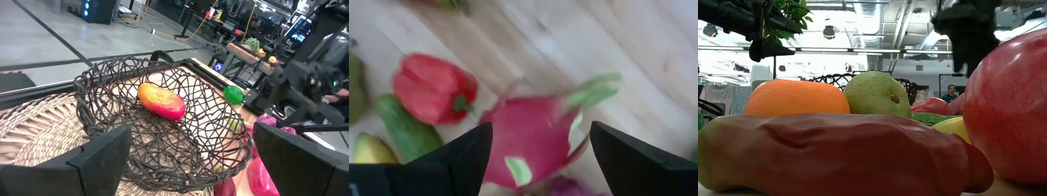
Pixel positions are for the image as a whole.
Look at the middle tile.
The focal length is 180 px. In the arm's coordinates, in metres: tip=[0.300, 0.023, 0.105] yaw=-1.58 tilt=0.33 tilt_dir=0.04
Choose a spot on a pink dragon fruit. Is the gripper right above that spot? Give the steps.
Pink dragon fruit: pixel (531, 138)
Where the gripper would land: (537, 118)
Error right in the picture ≈ -0.005 m
Error up in the picture ≈ -0.017 m
Picture right, in the arm's axes = (cos(yaw), sin(yaw)) = (cos(-1.58), sin(-1.58)) = (-0.009, -1.000)
Picture up, in the arm's axes = (-sin(yaw), cos(yaw)) = (1.000, -0.009)
Move = error right * picture right + error up * picture up = -0.005 * (-0.009, -1.000) + (-0.017) * (1.000, -0.009) = (-0.017, 0.005) m
Goal = tip + move = (0.300, 0.023) + (-0.017, 0.005) = (0.283, 0.028) m
Length of the move = sqrt((-0.017)^2 + 0.005^2) = 0.018 m
Lined up (within 0.02 m)? 0.018 < 0.02, so yes
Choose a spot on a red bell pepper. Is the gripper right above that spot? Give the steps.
Red bell pepper: pixel (431, 89)
Where the gripper would land: (537, 118)
Error right in the picture ≈ -0.102 m
Error up in the picture ≈ 0.025 m
Picture right, in the arm's axes = (cos(yaw), sin(yaw)) = (cos(-1.58), sin(-1.58)) = (-0.009, -1.000)
Picture up, in the arm's axes = (-sin(yaw), cos(yaw)) = (1.000, -0.009)
Move = error right * picture right + error up * picture up = -0.102 * (-0.009, -1.000) + 0.025 * (1.000, -0.009) = (0.026, 0.102) m
Goal = tip + move = (0.300, 0.023) + (0.026, 0.102) = (0.326, 0.125) m
Length of the move = sqrt(0.026^2 + 0.102^2) = 0.105 m
Lined up (within 0.02 m)? 0.105 >= 0.02, so no
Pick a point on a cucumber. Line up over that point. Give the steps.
Cucumber: pixel (403, 128)
Where the gripper would land: (537, 118)
Error right in the picture ≈ -0.148 m
Error up in the picture ≈ -0.017 m
Picture right, in the arm's axes = (cos(yaw), sin(yaw)) = (cos(-1.58), sin(-1.58)) = (-0.009, -1.000)
Picture up, in the arm's axes = (-sin(yaw), cos(yaw)) = (1.000, -0.009)
Move = error right * picture right + error up * picture up = -0.148 * (-0.009, -1.000) + (-0.017) * (1.000, -0.009) = (-0.016, 0.148) m
Goal = tip + move = (0.300, 0.023) + (-0.016, 0.148) = (0.284, 0.171) m
Length of the move = sqrt((-0.016)^2 + 0.148^2) = 0.149 m
Lined up before the move (within 0.02 m)? 0.149 >= 0.02, so no
